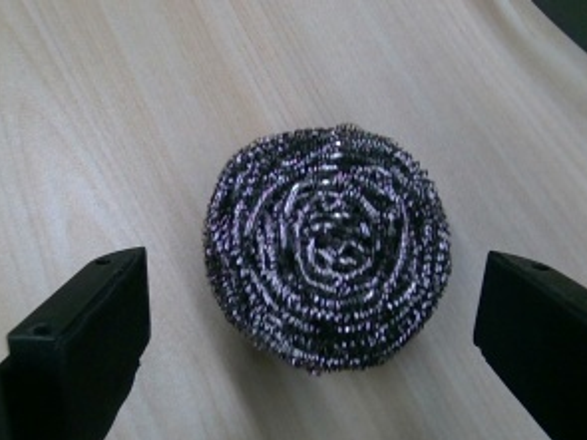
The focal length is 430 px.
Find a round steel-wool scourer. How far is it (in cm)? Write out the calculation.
Position in the image: (327, 231)
Edge pixels: (205, 260), (449, 237)
Apparent span = √((449 − 205)² + (260 − 237)²) = 245 px
Real span ≈ 5.7 cm
Depth = focal length × real span ÷ apparent span = 430 × 5.7 ÷ 245 = 10.0 cm
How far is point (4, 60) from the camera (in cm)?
14.9
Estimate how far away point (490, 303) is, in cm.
9.0
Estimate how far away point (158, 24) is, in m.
0.148
